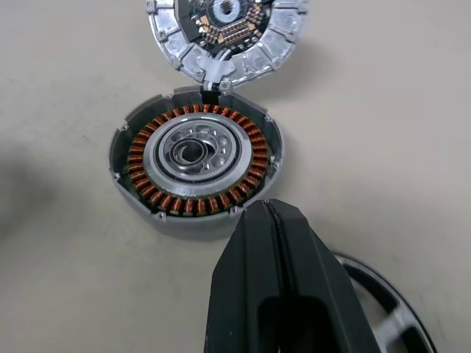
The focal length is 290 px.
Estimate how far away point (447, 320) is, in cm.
13.6
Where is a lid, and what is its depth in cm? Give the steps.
Position in the image: (226, 43)
Edges: (159, 45), (294, 45)
Size in the image = 294 - 159 = 135 px
Real size ≈ 8.4 cm
Distance from the camera = focal length * real size / size in the image = 290 * 8.4 / 135 = 18.0 cm
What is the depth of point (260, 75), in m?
0.183
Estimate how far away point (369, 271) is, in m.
0.133
